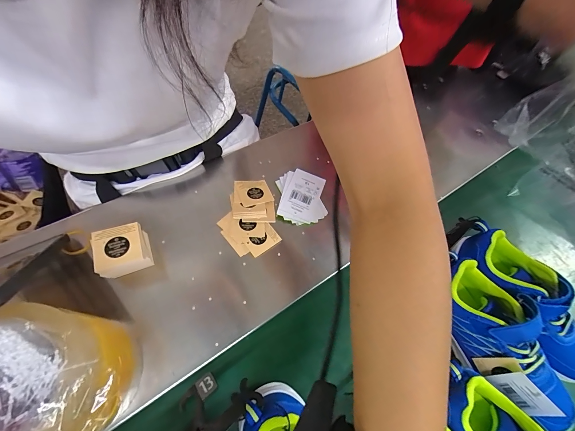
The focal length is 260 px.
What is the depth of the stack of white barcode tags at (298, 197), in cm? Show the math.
Edge pixels: (298, 168), (298, 225)
Physical span ≈ 8.4 cm
Apparent span = 225 − 168 = 57 px
Distance = focal length × physical span / apparent span = 260 × 8.4 / 57 = 38.3 cm
